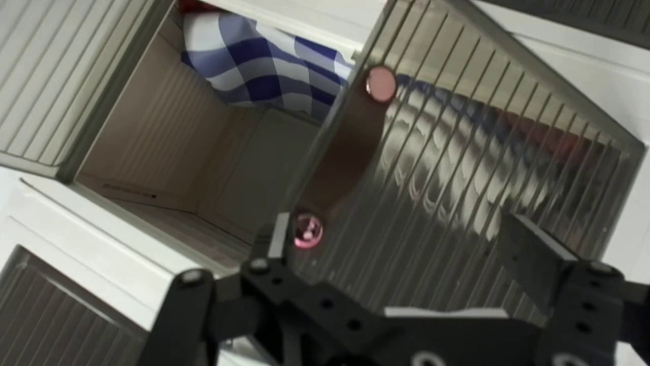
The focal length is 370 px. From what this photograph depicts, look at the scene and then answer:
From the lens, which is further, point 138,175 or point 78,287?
point 138,175

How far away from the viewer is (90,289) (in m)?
0.292

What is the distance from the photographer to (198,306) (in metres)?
0.095

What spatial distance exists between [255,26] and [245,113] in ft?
0.800

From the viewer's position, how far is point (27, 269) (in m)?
0.308

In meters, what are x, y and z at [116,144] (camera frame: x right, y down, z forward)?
(-0.229, -0.043, 0.409)

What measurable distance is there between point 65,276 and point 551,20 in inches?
16.44

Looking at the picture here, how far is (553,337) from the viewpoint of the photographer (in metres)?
0.079

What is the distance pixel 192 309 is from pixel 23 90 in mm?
285

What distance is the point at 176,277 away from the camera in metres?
0.107

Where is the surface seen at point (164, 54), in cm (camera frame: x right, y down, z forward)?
(-17.9, -14.3, 41.3)

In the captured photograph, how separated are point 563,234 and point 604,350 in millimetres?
197

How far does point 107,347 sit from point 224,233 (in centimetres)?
29.0

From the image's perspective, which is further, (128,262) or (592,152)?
(128,262)

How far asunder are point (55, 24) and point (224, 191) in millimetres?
347

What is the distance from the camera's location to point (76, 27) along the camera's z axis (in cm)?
29.3

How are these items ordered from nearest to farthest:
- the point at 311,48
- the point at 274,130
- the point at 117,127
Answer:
the point at 311,48, the point at 117,127, the point at 274,130

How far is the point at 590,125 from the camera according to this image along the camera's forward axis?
243mm

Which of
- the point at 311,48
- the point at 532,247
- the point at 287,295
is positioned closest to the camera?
the point at 287,295

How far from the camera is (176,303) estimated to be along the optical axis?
0.317 ft

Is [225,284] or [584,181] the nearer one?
[225,284]

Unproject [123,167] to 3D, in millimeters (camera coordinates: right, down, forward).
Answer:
(-234, -19, 432)

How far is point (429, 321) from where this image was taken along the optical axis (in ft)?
0.304
